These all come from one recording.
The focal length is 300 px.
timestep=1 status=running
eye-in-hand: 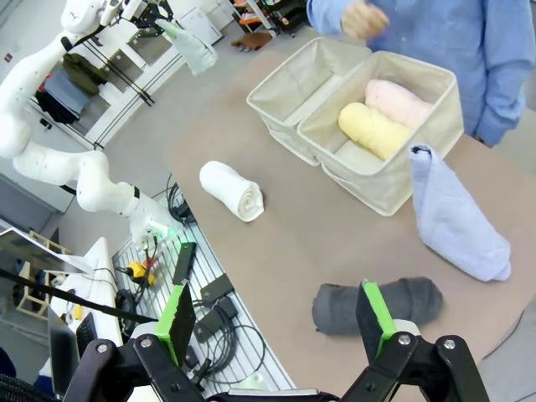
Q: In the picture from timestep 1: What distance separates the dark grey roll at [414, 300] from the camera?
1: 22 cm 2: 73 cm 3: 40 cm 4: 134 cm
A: 3
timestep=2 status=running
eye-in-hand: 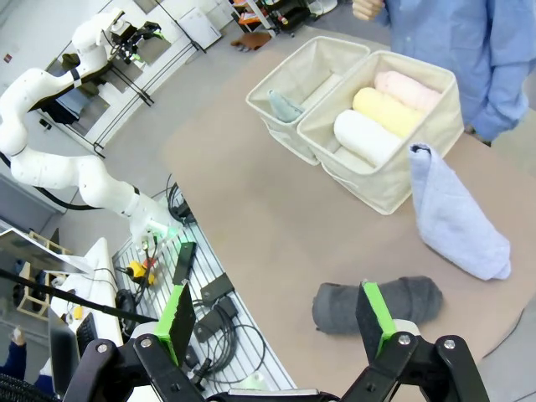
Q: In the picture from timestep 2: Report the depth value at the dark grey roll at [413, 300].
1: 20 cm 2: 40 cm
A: 2
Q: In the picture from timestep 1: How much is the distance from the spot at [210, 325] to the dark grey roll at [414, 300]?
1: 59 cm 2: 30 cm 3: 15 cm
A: 1
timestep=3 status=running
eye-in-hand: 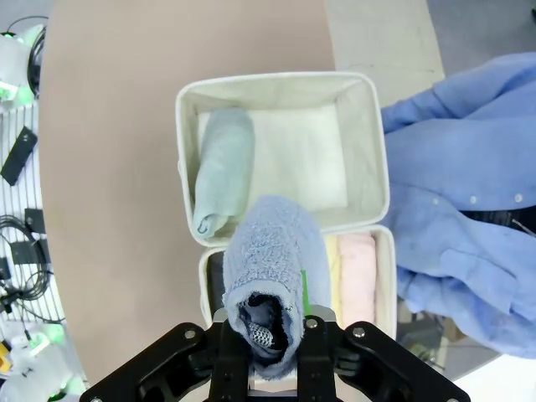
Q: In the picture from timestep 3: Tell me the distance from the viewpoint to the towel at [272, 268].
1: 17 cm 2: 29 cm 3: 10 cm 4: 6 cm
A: 3
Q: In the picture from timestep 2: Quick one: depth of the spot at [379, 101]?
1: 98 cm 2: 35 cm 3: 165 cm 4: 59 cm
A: 4
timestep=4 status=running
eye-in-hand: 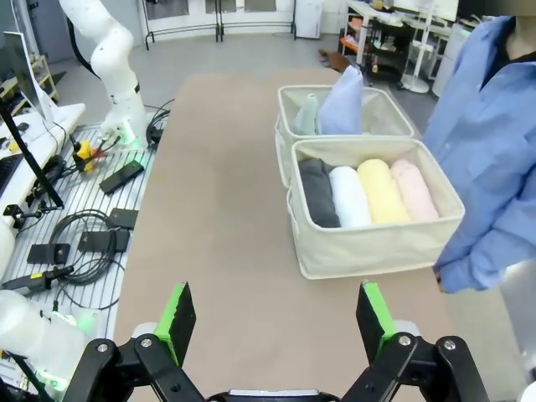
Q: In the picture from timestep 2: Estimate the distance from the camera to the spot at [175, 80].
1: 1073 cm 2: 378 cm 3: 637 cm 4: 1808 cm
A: 2
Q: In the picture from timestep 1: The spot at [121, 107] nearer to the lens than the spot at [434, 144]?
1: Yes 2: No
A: 2
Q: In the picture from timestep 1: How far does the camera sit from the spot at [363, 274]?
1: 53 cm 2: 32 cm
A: 1
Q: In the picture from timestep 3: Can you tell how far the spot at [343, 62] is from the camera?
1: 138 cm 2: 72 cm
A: 1
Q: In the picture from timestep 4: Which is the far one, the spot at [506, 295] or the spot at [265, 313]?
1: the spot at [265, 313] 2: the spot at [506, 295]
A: 2
